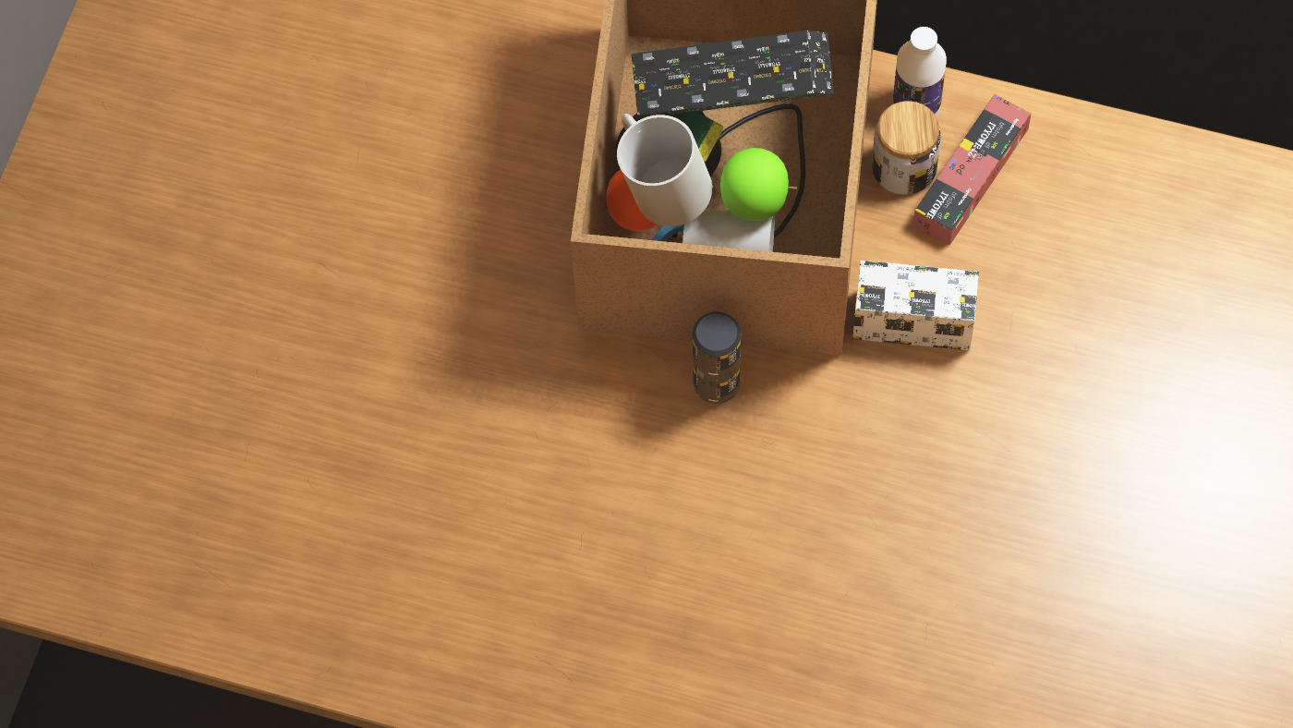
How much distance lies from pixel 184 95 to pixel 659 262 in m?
0.68

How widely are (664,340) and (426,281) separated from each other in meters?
0.28

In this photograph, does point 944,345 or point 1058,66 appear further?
point 1058,66

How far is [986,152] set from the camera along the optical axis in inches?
145.26

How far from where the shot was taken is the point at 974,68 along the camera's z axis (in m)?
4.30

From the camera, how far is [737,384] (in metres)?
3.59

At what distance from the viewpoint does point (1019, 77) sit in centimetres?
429.0

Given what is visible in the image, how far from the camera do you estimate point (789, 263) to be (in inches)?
135.24

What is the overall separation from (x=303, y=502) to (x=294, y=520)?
24 mm

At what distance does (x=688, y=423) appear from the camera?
11.794 ft

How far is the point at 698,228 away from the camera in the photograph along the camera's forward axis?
3.58m

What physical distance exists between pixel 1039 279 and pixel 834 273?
0.33m

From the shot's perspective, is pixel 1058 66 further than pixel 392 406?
Yes

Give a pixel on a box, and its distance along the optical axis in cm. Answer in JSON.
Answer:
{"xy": [915, 305], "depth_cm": 356.4}

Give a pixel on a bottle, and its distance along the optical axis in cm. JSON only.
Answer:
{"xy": [921, 70], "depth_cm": 364.6}

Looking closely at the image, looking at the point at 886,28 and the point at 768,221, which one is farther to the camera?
the point at 886,28

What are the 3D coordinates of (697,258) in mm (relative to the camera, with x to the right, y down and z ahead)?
(55, -114, 3449)

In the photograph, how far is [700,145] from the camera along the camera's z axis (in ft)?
11.75

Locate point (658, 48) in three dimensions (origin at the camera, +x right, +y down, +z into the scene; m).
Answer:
(0.014, -0.374, 3.799)
